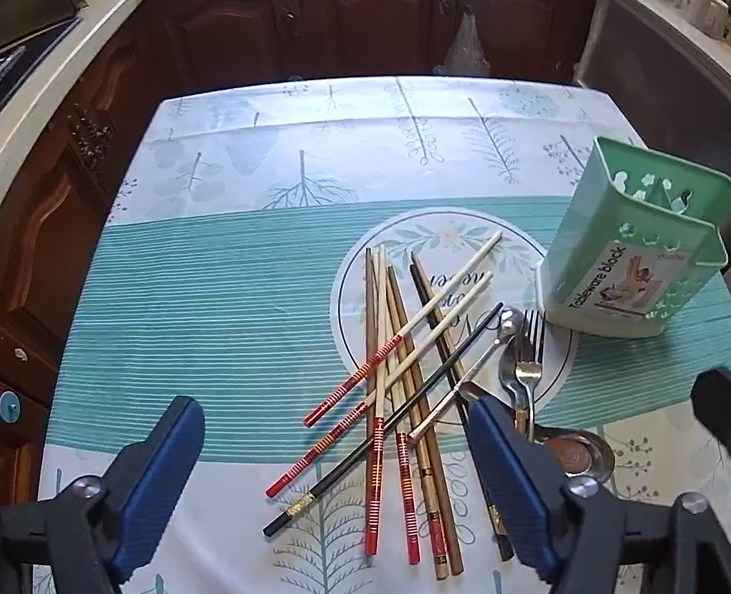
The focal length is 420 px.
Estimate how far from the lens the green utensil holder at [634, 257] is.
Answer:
Its depth is about 22.8 cm.
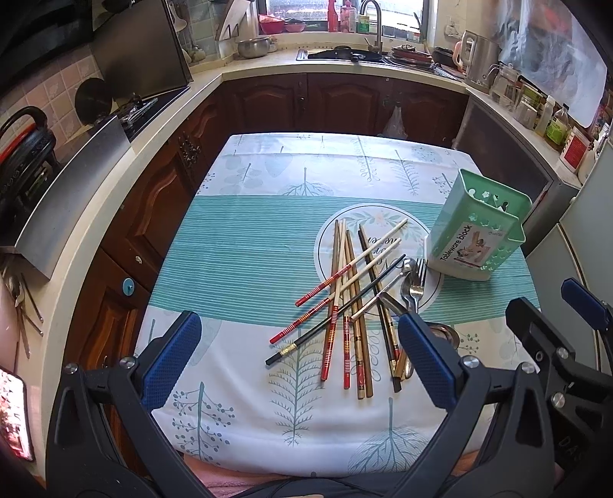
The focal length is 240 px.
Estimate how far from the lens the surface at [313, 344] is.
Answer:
Its depth is about 26.2 cm.
